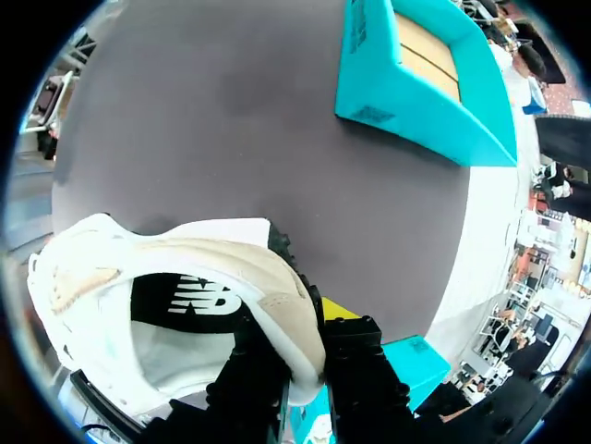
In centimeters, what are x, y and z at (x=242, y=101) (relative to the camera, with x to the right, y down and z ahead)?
(-8.7, -16.6, 20.6)

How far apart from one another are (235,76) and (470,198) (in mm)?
527

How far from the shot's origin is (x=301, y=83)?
21.5 centimetres

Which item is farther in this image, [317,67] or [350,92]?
[317,67]

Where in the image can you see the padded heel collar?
(287, 306)

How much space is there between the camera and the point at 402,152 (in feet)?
0.872

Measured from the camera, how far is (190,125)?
198 mm

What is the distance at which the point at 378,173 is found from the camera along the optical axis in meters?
0.265

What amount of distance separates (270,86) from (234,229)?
0.208 metres

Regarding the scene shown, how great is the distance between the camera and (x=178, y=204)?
21.8 cm

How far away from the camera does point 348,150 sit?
249 millimetres

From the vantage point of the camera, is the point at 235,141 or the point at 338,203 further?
the point at 338,203

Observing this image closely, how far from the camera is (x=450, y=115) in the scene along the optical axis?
139mm

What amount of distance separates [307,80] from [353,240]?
244 mm

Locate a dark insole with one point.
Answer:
(199, 300)

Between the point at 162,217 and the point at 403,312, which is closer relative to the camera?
the point at 162,217

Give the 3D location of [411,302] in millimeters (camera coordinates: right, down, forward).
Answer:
(212, 155, 340)

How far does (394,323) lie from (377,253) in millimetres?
179

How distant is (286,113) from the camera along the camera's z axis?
0.222 m
